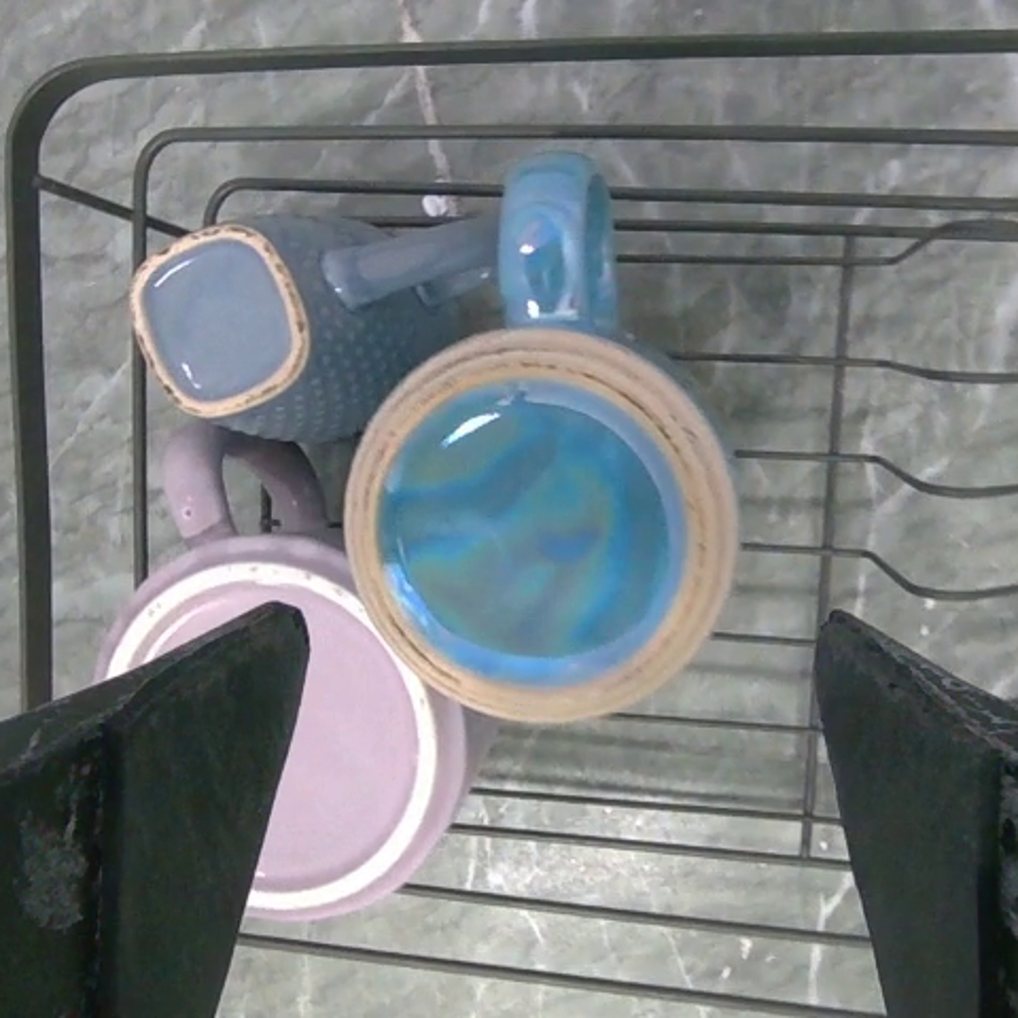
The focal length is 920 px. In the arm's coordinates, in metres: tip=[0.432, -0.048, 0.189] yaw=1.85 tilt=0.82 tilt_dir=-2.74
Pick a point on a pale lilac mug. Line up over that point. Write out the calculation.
Pale lilac mug: pixel (387, 747)
Where the gripper would land: (591, 585)
Offset right in the picture ≈ -0.055 m
Offset up in the picture ≈ -0.047 m
Picture right, in the arm's axes = (cos(yaw), sin(yaw)) = (cos(1.85), sin(1.85)) = (-0.276, 0.961)
Picture up, in the arm's axes = (-sin(yaw), cos(yaw)) = (-0.961, -0.276)
Move = offset right * picture right + offset up * picture up = -0.055 * (-0.276, 0.961) + (-0.047) * (-0.961, -0.276) = (0.060, -0.040) m
Goal = tip + move = (0.432, -0.048) + (0.060, -0.040) = (0.492, -0.088) m
Length of the move = sqrt(0.060^2 + (-0.040)^2) = 0.072 m
Lined up before moving (within 0.02 m)? 0.072 >= 0.02, so no
